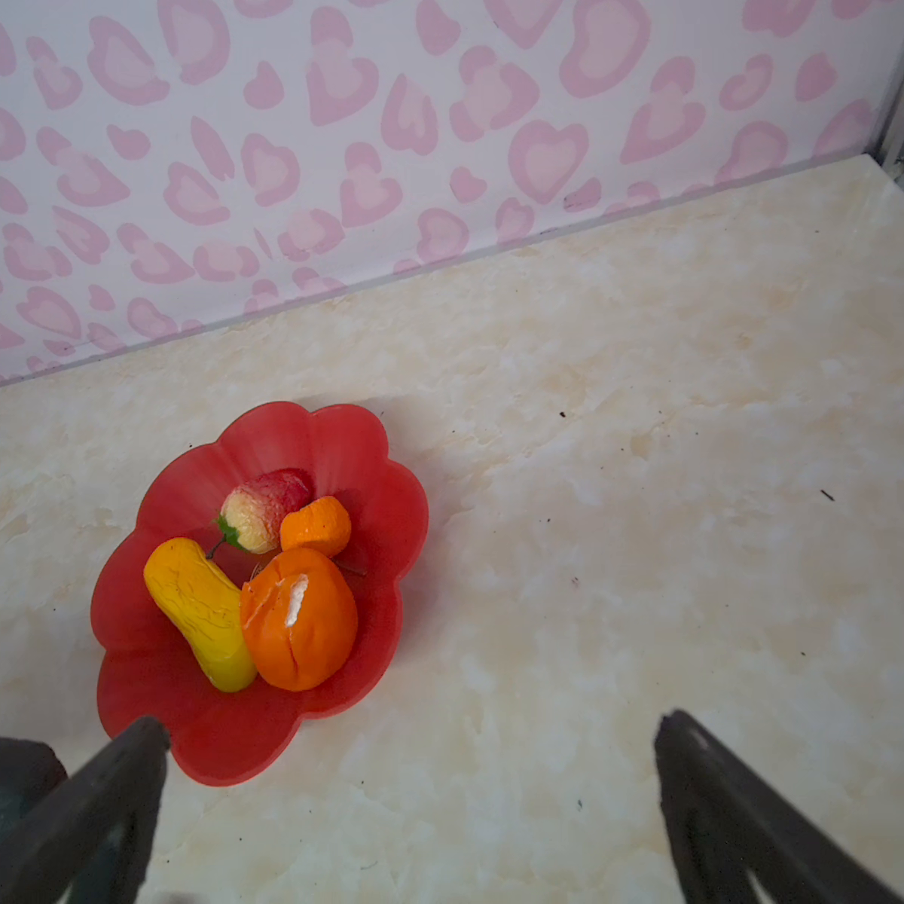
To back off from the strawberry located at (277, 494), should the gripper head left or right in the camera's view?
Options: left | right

right

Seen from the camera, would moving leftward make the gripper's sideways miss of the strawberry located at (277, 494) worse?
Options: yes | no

no

